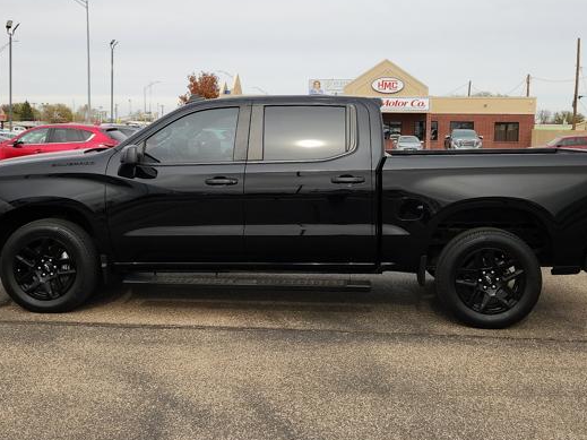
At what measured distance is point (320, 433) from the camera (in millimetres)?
3267

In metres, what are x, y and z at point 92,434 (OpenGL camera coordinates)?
(-1.06, -1.13, -3.23)

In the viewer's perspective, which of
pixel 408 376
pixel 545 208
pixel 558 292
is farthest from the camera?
pixel 558 292

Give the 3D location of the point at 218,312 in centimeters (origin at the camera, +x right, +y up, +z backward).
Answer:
(-66, -81, -537)

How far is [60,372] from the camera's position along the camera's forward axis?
4.03m

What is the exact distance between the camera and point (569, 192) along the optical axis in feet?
15.8

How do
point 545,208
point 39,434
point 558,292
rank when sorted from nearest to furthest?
point 39,434, point 545,208, point 558,292

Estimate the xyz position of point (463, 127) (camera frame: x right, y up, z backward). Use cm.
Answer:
(1384, 758, -4965)

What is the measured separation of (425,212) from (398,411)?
1.84 meters

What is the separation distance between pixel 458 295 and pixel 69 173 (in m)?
3.39

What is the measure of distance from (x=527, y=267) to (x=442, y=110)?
155ft

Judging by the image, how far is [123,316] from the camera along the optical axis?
206 inches

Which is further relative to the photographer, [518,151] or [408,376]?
[518,151]

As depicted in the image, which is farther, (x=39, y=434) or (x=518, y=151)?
(x=518, y=151)

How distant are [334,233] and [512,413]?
1969 millimetres

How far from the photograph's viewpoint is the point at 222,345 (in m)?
4.56

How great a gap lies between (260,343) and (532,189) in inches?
95.6

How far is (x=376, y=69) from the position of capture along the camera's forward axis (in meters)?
48.9

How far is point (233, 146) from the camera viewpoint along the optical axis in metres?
5.11

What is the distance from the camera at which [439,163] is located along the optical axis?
488 cm

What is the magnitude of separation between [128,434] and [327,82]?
170 ft

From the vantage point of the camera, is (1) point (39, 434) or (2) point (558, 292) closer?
(1) point (39, 434)

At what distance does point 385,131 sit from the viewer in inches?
206
